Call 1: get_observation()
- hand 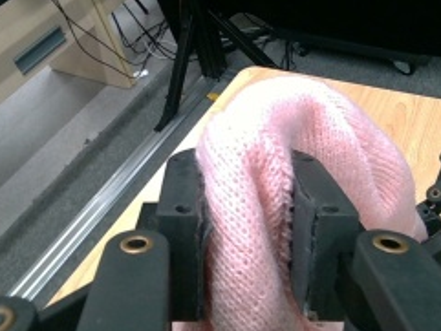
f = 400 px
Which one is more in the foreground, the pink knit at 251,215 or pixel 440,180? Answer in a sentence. The pink knit at 251,215 is in front.
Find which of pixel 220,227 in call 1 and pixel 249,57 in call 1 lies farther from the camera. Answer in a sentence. Pixel 249,57 in call 1 is deeper.
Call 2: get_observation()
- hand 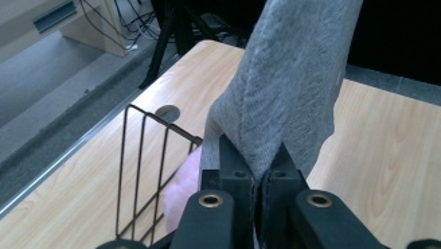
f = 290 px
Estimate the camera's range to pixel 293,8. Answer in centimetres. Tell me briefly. Roughly 8.3 cm.
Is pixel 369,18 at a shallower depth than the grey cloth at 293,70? Nope
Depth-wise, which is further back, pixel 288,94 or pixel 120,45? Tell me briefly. Pixel 120,45, by depth.
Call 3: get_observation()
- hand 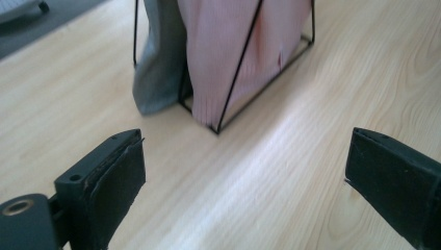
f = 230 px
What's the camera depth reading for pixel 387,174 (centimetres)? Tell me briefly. 7.4 cm, roughly.
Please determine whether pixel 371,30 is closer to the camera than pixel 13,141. Nope
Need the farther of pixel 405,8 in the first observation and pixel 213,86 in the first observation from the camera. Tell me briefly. pixel 213,86 in the first observation
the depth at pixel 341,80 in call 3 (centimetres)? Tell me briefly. Depth: 27.5 cm.
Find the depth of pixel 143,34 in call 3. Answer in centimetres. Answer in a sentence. Pixel 143,34 in call 3 sits about 34.6 cm away.
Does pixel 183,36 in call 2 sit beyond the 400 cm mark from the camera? Nope
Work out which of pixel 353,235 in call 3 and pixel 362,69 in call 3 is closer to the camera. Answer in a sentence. Pixel 353,235 in call 3 is in front.
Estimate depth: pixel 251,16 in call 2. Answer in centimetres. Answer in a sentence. The camera is 157.4 cm from pixel 251,16 in call 2.
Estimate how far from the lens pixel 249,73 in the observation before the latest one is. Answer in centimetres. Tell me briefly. Depth: 8.8 cm.
